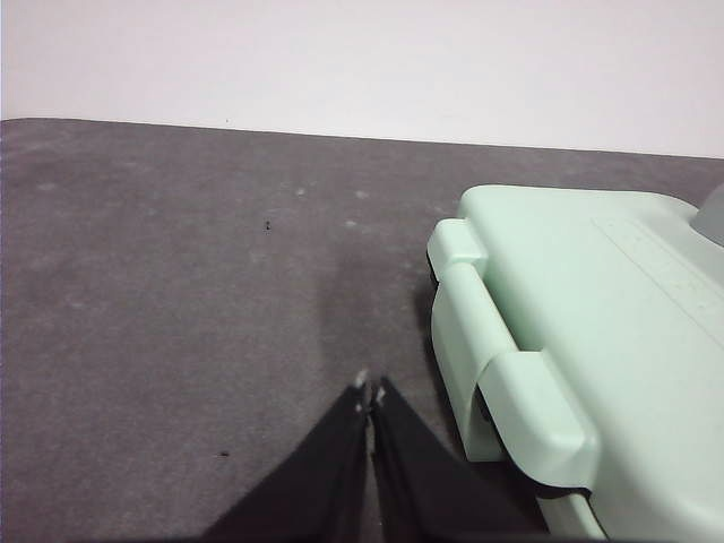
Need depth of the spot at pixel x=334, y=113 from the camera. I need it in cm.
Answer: 68.7 centimetres
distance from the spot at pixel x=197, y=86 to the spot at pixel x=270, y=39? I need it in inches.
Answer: 4.4 inches
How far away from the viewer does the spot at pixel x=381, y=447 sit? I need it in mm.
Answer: 96 millimetres
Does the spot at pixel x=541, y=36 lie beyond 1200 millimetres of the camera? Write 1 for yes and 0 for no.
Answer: 0
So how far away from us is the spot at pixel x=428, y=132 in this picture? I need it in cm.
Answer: 71.7 centimetres
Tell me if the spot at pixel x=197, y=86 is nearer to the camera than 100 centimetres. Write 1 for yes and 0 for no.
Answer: 1
